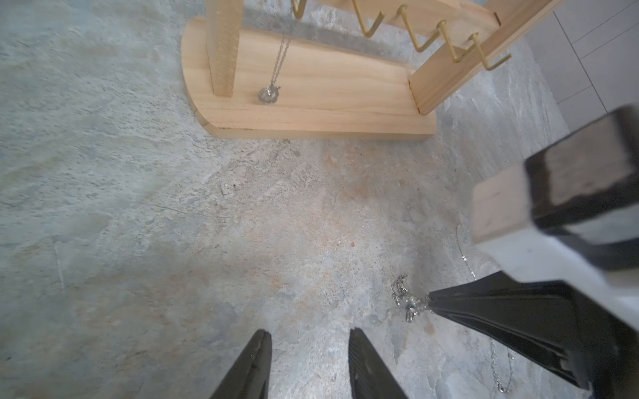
Which way is the brass hook seen at 378,21 from the hand, and how far along each of the hand's axes? Give it in cm.
The arm brings its fingertips to the brass hook seen at 378,21 by translating the gripper 4.2 cm to the right, 12.3 cm up and 10.9 cm forward.
